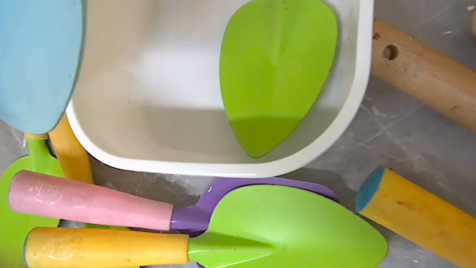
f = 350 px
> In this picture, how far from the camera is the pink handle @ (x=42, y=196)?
I'd estimate 219 millimetres.
